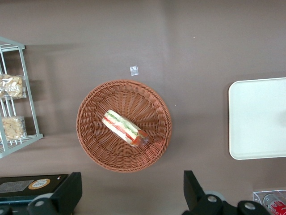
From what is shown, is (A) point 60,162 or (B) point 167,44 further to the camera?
(A) point 60,162

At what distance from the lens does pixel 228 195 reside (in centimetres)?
60.9

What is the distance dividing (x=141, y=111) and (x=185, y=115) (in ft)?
0.47

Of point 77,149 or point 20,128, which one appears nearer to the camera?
point 20,128

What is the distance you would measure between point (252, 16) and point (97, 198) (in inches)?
31.34

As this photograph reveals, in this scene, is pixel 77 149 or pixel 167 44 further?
pixel 77 149

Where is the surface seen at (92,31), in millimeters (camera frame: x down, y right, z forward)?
(-249, -165, 551)

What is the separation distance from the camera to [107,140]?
587 mm

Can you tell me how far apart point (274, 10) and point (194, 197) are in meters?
0.65

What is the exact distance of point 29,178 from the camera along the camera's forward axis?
60.4cm

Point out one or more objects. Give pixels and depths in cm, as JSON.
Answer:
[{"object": "sandwich", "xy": [124, 128], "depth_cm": 49.0}, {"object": "round reddish-brown basket", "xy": [91, 143], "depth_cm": 56.8}, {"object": "beige tray", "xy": [259, 121], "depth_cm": 56.6}]

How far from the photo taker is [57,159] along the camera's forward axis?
617mm

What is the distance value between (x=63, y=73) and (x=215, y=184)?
64.4 centimetres

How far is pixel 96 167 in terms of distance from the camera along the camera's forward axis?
61.5cm

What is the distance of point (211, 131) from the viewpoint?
580 mm

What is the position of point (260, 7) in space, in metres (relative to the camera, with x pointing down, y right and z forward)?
(-0.309, 0.352, 0.524)

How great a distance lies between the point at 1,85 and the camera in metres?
0.49

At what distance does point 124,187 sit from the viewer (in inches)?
24.44
